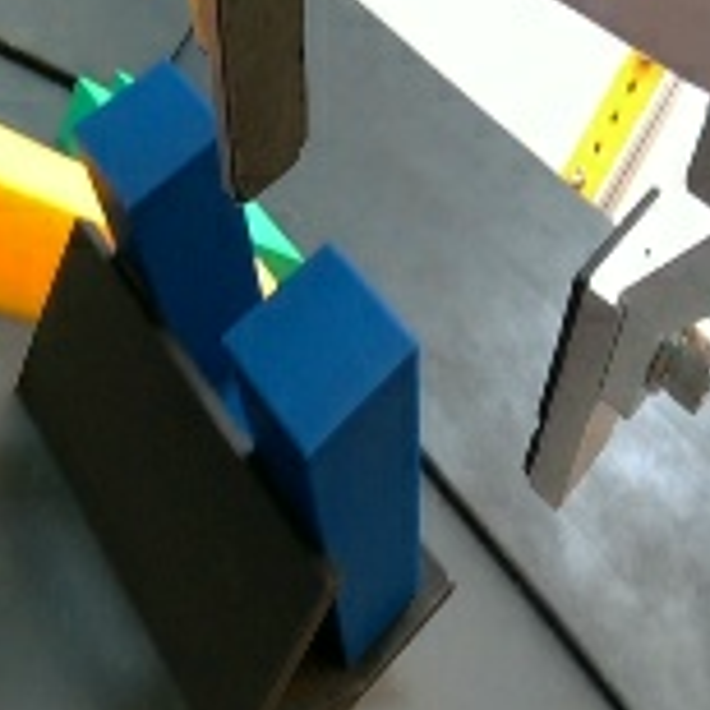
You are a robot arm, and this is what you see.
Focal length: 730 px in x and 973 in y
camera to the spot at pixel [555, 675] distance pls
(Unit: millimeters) Approx. 329 millimeters
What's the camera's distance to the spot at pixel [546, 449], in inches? Approx. 4.8 inches
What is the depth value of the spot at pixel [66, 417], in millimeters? Approx. 214 millimeters
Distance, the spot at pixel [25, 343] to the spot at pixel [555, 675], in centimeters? Approx. 25.0 centimeters
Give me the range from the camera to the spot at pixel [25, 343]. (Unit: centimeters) Approx. 25.2 centimeters
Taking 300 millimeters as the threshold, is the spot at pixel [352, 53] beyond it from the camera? Yes
